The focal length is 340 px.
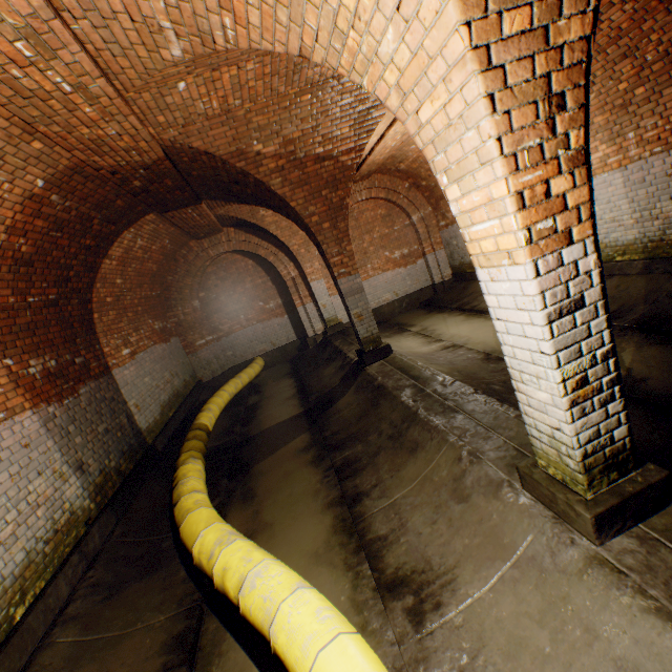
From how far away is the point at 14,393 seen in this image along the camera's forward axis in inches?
156

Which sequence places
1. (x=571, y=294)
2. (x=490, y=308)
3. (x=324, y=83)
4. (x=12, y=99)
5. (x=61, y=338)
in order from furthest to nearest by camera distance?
(x=61, y=338), (x=324, y=83), (x=12, y=99), (x=490, y=308), (x=571, y=294)

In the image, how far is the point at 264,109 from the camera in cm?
442

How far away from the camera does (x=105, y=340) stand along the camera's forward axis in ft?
20.9

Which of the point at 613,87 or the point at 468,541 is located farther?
the point at 613,87

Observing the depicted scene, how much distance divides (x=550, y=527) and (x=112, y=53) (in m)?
4.85

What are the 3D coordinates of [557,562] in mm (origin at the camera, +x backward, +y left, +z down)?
(-2143, -1409, 1443)

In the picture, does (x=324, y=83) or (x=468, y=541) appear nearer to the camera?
(x=468, y=541)

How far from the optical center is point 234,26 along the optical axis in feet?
7.50

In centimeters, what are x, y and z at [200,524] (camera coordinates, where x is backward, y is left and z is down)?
(-339, 137, 190)

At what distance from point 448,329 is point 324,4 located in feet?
25.2

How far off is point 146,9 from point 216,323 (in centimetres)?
984

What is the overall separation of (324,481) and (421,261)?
31.8 feet

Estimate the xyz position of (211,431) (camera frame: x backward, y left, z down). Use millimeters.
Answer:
(-7035, 2605, 1990)

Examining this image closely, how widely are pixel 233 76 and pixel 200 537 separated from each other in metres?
4.73

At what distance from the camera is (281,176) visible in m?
5.53

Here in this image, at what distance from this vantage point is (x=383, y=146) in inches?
316

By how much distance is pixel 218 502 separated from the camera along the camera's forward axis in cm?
480

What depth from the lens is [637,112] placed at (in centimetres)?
517

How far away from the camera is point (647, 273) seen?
5.93m

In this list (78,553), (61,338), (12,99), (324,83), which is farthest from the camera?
(61,338)

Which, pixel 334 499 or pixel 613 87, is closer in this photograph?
pixel 334 499

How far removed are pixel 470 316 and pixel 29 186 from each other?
886cm
